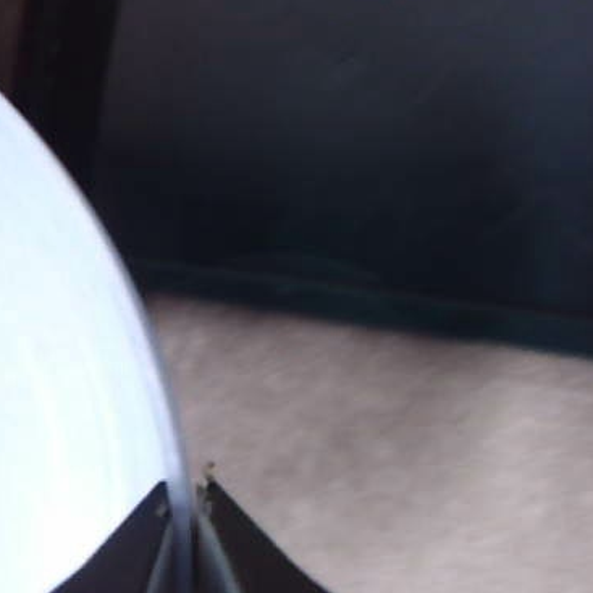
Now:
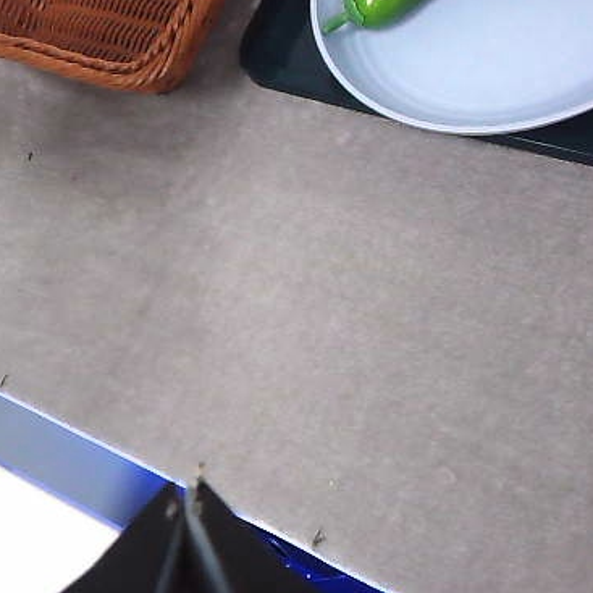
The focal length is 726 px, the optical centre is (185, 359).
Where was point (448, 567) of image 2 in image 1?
out of view
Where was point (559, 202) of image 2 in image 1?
[534, 433]
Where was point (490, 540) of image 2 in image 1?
out of view
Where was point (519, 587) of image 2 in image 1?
out of view
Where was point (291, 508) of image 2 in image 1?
out of view
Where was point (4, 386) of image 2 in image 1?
out of view
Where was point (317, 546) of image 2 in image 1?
out of view
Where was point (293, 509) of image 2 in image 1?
out of view
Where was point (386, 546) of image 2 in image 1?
out of view
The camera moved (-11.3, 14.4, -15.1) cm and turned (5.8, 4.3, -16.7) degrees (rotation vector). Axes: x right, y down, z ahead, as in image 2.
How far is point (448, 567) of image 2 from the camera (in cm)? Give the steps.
In image 1: out of view, so can't triangulate
Depth by eye: about 33.7 cm
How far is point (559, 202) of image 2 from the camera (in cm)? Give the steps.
In image 1: (534, 433)
Lens distortion: small
Without the rotation = (534, 433) rotated by (-5.8, -4.3, 16.7) degrees = (431, 593)
Parallax in y = 593 - 202 = 391 px
Pixels from centre = 593 - 359 = 234 px
Depth = (focal length * move down - pixels from centre * move ahead) / parallax = (726 * 14.4 - 234 * (-15.1)) / 391 = (10454.4 - (-3533.4)) / 391 = 13987.8 / 391 = 35.8 cm
